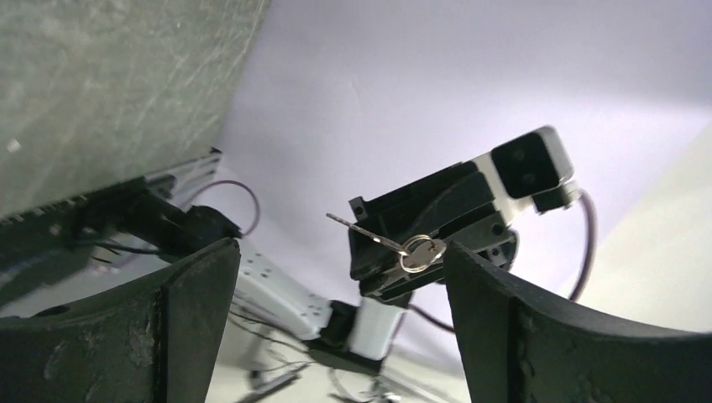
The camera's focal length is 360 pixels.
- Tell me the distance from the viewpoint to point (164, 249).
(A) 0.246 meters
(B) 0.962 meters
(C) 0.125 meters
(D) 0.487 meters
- D
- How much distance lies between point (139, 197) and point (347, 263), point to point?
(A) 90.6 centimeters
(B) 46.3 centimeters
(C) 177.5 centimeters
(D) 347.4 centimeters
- B
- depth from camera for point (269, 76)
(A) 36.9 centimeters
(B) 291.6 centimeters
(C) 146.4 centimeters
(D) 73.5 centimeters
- D
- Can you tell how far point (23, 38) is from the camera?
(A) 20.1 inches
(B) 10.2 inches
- B
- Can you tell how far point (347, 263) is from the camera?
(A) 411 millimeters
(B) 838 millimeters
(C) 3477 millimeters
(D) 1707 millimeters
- B
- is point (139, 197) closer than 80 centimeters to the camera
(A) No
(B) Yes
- B
